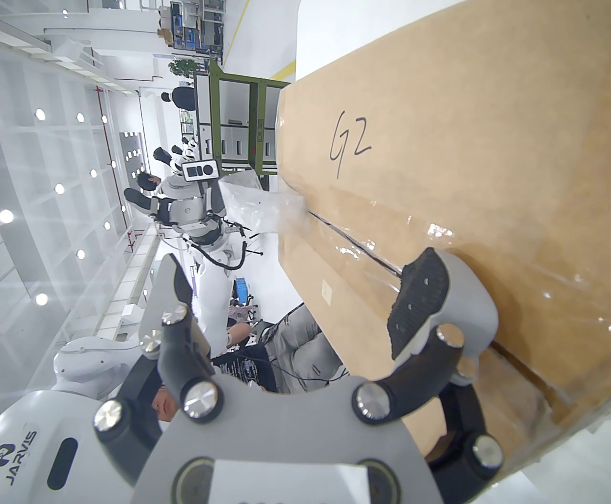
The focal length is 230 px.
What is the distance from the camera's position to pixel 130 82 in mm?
5117

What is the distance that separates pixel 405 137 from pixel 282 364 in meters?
1.11

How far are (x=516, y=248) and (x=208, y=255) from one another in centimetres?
44.7

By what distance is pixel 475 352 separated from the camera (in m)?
0.07

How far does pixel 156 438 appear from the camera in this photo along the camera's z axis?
60mm

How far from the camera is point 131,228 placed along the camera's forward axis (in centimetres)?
589.7

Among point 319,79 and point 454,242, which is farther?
point 319,79

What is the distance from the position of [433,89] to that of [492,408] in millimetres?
130

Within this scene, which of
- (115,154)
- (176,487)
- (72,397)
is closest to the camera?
(176,487)

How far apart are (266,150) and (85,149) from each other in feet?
18.02

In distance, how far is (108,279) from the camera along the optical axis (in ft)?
16.58

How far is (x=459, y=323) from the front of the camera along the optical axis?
68 mm

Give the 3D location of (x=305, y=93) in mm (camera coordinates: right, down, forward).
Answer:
(10, -136, 199)

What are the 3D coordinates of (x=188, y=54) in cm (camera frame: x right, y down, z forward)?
(-225.1, -409.5, 460.8)

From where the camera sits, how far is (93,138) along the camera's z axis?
5.14 metres

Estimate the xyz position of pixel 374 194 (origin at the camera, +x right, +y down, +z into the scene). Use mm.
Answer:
(47, -30, 132)

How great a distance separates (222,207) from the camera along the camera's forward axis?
12.50 inches

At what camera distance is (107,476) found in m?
0.29

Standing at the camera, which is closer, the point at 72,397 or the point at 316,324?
the point at 72,397

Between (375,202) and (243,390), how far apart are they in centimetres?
11.5

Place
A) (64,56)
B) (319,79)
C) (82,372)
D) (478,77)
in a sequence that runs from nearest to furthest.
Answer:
(478,77) < (319,79) < (82,372) < (64,56)

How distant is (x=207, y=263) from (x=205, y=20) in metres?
6.11

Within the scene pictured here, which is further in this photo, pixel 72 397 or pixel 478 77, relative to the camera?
pixel 72 397
